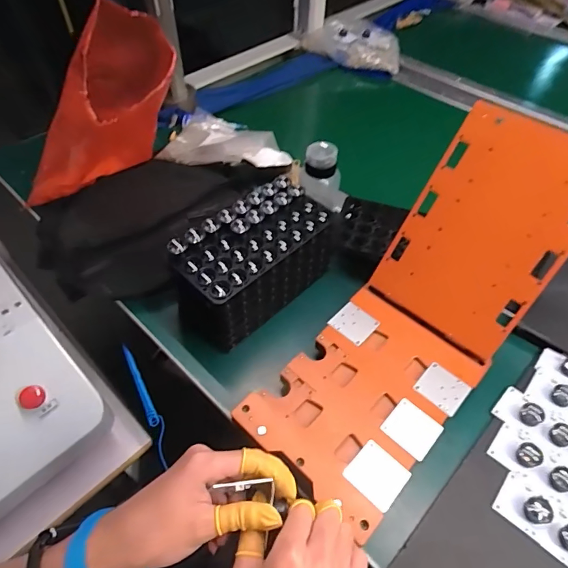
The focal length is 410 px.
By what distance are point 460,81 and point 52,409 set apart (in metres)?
1.04

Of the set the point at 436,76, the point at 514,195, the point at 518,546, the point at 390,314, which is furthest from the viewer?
the point at 436,76

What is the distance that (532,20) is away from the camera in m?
1.16

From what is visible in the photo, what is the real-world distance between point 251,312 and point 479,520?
12.20 inches

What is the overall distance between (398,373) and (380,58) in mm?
783

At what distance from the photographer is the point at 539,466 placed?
1.366 feet

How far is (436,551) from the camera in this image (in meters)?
0.38

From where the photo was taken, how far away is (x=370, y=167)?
37.58 inches

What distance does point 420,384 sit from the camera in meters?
0.44

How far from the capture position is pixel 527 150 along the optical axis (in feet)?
1.37

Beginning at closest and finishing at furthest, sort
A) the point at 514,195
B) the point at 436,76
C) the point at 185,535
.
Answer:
the point at 185,535 → the point at 514,195 → the point at 436,76

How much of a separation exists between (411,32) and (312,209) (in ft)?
3.00

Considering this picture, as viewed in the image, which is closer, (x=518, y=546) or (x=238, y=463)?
(x=238, y=463)

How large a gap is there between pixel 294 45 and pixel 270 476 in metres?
1.03

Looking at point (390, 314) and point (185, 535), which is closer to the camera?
point (185, 535)

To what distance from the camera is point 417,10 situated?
1.20 meters

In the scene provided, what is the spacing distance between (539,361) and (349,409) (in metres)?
0.25

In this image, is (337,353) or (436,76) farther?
(436,76)

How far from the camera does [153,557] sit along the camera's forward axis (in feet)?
0.96

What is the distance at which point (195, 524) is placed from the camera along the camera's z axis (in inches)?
11.88

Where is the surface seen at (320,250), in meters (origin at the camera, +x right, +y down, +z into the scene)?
(0.047, -0.044, 0.535)

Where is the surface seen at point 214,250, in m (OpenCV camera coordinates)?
(-0.079, -0.038, 0.465)

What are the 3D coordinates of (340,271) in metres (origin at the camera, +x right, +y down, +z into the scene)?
(0.078, -0.017, 0.563)
